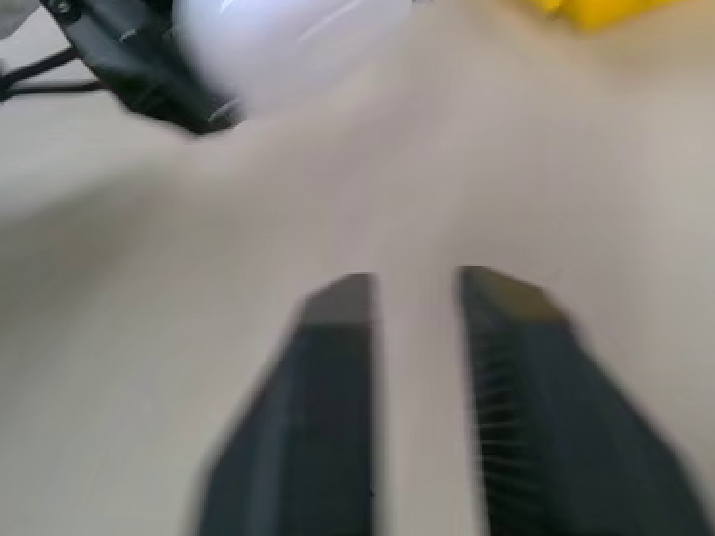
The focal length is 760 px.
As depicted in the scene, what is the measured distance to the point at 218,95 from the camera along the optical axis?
6.73 inches

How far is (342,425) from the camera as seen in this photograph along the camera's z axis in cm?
6.7

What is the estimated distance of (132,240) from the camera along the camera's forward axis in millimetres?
317

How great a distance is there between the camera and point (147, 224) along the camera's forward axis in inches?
12.67

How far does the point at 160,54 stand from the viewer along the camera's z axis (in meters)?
0.188

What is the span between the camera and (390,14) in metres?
0.164

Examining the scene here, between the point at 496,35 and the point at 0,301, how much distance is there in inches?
10.03

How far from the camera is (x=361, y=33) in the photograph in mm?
163

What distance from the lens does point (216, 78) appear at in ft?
0.526

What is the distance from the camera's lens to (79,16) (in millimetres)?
204

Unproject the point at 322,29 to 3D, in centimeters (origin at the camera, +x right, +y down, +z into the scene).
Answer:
(-0.7, -5.0, 15.7)

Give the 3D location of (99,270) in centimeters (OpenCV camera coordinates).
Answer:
(-10.3, 0.1, 30.7)

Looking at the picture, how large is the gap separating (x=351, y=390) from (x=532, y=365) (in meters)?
0.018

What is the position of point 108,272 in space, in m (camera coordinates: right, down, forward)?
(-0.099, 0.002, 0.304)
